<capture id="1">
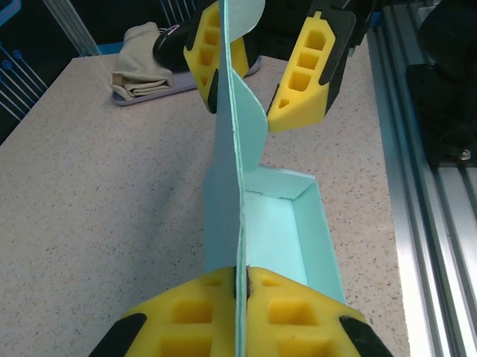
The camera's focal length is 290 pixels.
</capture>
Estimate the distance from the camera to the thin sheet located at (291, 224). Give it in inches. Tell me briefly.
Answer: 10.8 inches, roughly.
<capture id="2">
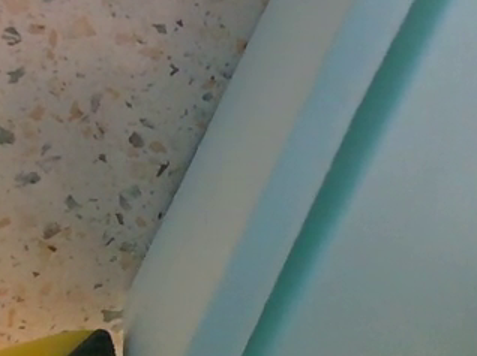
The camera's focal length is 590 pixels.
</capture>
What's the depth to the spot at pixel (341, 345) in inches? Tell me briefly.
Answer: Estimated at 3.0 inches.
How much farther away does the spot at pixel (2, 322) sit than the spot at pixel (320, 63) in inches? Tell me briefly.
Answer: Roughly 1.7 inches.
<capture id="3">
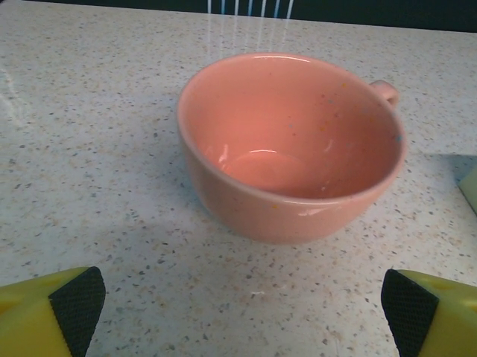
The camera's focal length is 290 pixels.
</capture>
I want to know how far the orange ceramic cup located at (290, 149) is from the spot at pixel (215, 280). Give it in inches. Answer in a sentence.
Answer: I'd say 4.1 inches.
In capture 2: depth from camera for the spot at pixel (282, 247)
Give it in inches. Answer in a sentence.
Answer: I'd estimate 2.6 inches.
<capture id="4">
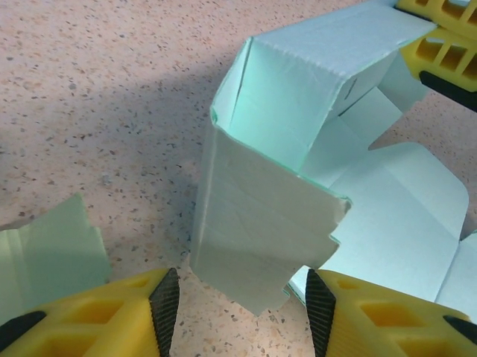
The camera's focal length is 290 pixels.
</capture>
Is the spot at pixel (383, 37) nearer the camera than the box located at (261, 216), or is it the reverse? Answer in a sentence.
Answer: The closer one is the box located at (261, 216).
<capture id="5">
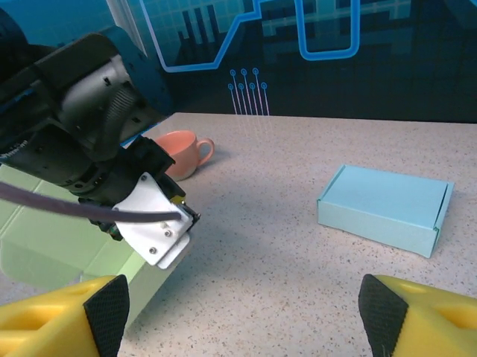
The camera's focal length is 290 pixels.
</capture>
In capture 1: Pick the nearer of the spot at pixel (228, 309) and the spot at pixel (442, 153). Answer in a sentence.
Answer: The spot at pixel (228, 309) is closest.
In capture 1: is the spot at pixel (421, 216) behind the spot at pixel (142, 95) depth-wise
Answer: No.
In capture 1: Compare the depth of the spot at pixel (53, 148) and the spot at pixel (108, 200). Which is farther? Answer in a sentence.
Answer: I'd go with the spot at pixel (53, 148).
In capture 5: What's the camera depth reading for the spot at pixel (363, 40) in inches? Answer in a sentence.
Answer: The spot at pixel (363, 40) sits about 23.3 inches away.
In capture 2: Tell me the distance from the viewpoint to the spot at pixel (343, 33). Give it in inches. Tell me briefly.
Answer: Roughly 2.4 inches.
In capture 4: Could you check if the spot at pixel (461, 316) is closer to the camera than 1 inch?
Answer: No.
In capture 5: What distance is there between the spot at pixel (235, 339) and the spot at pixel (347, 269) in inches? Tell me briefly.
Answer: Estimated: 6.3 inches.
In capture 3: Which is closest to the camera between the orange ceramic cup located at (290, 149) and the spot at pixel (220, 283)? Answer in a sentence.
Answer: It's the spot at pixel (220, 283).
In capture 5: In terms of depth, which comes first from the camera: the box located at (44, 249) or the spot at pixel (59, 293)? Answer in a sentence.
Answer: The closer one is the spot at pixel (59, 293).
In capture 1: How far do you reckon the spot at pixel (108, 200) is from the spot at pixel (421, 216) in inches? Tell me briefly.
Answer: Looks like 16.4 inches.
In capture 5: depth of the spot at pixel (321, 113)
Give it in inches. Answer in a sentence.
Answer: The camera is 28.9 inches from the spot at pixel (321, 113).
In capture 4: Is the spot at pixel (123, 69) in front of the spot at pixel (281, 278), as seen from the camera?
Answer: No.
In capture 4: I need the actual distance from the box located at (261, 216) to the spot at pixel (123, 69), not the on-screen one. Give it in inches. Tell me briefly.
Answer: 6.6 inches
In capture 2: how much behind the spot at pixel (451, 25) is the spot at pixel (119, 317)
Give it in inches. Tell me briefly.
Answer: Around 1.8 inches, I think.
